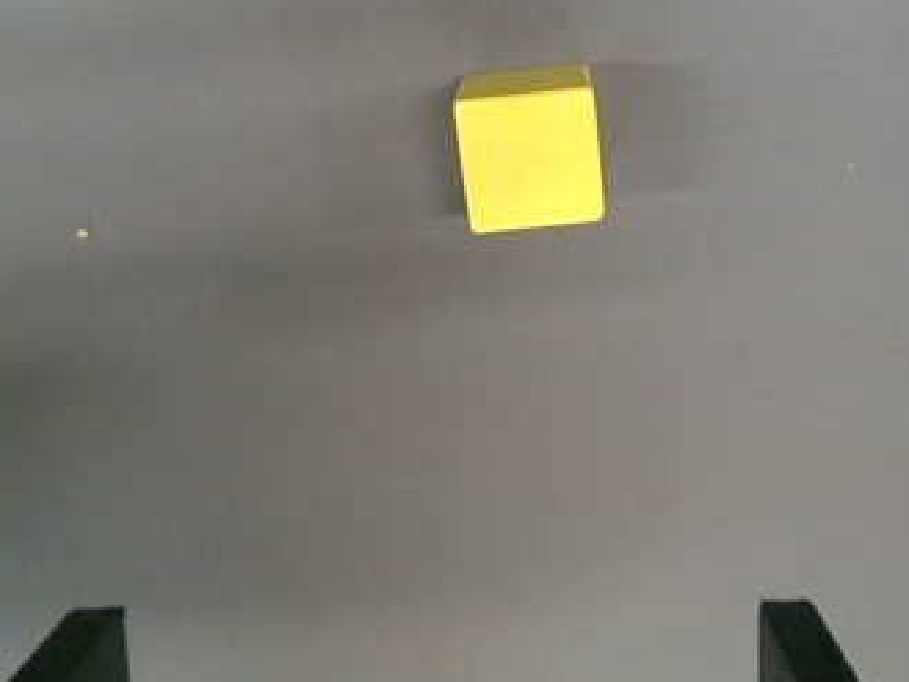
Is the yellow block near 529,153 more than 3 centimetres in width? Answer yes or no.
yes
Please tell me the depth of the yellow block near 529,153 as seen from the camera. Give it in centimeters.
38.3 centimetres
